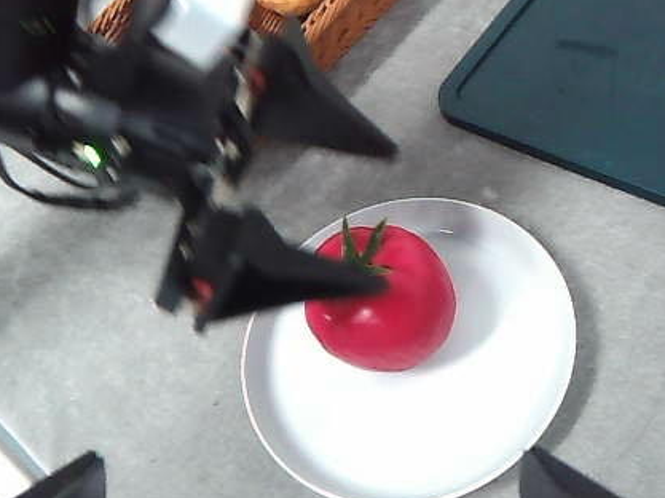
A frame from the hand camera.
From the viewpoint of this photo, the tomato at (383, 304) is 35.0 cm away.
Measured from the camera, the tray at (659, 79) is 44.2 cm away.
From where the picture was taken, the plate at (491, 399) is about 37.0 cm away.
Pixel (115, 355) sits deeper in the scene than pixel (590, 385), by 11.1 cm.
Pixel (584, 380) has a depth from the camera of 36.5 cm.
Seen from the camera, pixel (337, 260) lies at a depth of 32.8 cm.
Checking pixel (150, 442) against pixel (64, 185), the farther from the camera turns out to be pixel (64, 185).
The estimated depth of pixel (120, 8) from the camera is 58.0 cm.
